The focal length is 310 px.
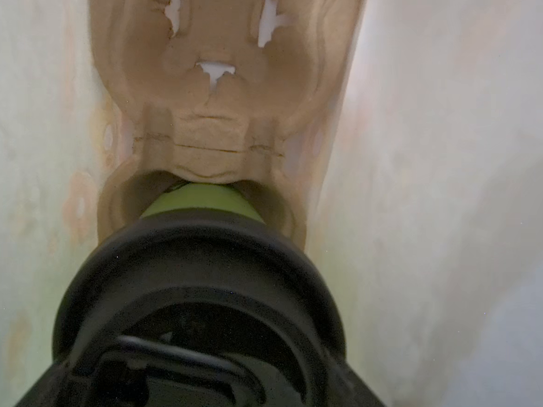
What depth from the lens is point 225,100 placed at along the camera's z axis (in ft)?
0.491

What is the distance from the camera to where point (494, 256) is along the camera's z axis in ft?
0.744

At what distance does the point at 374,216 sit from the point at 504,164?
7.1 cm

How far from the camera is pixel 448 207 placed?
8.25 inches

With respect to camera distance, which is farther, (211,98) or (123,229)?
(211,98)

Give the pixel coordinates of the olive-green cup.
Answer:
(198, 203)

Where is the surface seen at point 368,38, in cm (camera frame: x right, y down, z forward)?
(4.6, -7.7, 16.6)

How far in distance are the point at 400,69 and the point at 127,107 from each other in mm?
139

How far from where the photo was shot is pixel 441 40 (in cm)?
17.3

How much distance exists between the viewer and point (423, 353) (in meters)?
0.247

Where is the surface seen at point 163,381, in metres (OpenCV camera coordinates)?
(-0.028, 0.042, 0.078)

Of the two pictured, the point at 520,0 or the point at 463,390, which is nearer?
the point at 520,0

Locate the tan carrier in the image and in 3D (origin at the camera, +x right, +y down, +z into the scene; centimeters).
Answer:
[222,12], at (-2.4, -8.8, 14.6)

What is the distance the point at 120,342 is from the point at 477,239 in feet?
0.704

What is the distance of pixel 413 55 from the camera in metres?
0.173

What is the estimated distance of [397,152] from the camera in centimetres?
19.1

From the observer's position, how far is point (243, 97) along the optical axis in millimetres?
154

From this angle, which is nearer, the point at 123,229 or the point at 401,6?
the point at 123,229

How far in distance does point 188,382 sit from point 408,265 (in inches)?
6.83
